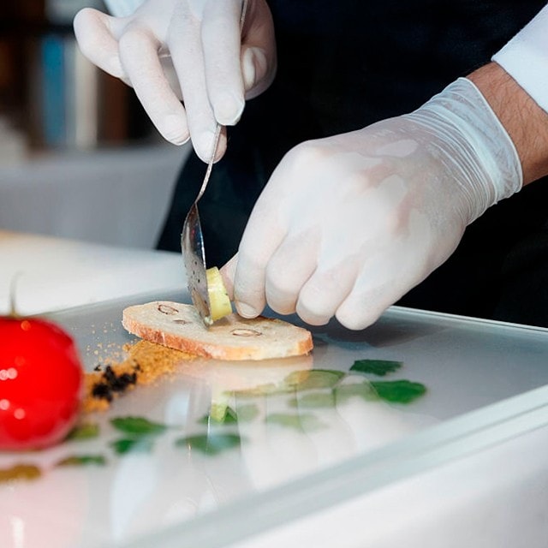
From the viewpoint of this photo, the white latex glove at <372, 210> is 733 millimetres away.
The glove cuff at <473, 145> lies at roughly 789 millimetres from the camera.
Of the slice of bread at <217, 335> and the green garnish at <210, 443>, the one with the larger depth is the slice of bread.
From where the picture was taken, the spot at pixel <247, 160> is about 1059 millimetres away.
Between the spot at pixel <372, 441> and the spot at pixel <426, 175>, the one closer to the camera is the spot at pixel <372, 441>.
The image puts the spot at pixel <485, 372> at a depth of 699 millimetres.
